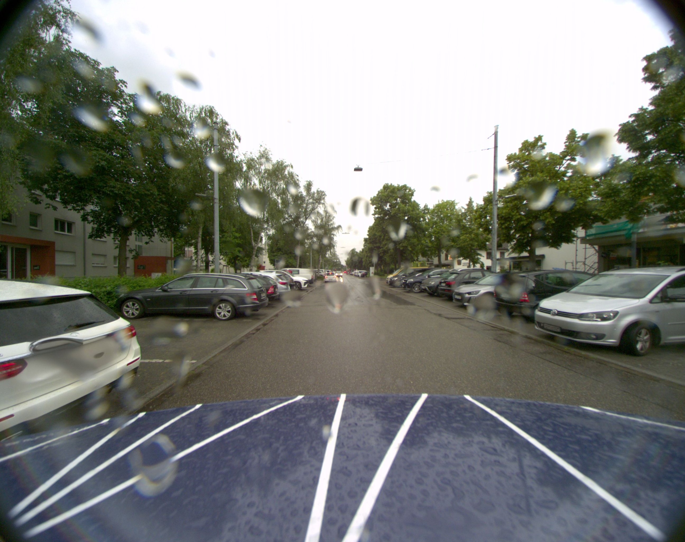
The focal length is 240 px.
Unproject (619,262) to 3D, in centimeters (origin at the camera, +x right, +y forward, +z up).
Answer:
(2068, 1803, 81)

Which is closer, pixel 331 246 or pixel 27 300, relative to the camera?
pixel 27 300

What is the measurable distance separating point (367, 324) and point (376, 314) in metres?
2.03

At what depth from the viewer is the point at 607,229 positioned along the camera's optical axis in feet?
57.6

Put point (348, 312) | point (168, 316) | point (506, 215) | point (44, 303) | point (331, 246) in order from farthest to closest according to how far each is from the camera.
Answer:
point (331, 246) > point (506, 215) > point (348, 312) > point (168, 316) > point (44, 303)

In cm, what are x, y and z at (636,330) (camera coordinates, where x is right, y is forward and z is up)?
(528, 434, -103)

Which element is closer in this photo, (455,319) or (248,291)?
(248,291)

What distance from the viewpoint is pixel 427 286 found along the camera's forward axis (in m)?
14.6

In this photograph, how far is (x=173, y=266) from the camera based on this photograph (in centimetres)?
3538

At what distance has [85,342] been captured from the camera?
2.39 metres

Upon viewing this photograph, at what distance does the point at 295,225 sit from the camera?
128 ft

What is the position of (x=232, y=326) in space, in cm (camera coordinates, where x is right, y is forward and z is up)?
(-342, 736, -163)

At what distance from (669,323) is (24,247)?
27905mm

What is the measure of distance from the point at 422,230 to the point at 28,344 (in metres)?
32.4

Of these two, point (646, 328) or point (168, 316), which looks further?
point (168, 316)

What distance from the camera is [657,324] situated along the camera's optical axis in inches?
171

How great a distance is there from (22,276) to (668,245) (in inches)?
1607

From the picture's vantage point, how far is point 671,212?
11.2m

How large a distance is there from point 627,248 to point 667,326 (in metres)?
19.7

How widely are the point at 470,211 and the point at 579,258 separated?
11332 mm

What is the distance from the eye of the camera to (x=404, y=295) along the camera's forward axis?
1716cm

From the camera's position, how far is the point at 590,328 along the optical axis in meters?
4.55

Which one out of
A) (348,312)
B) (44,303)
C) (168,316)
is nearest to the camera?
(44,303)
